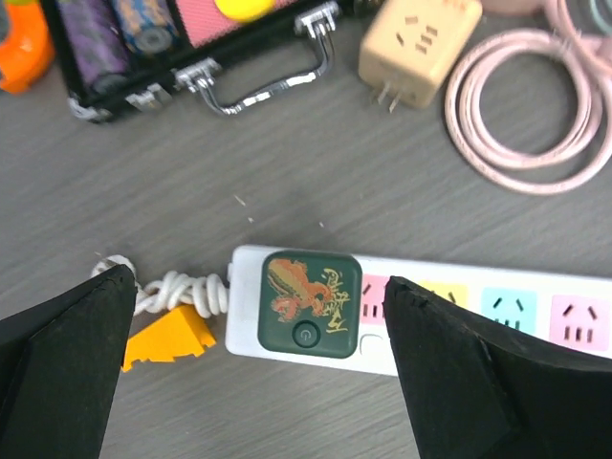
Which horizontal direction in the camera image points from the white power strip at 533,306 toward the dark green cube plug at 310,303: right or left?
left
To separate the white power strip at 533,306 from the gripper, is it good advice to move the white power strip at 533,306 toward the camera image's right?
yes
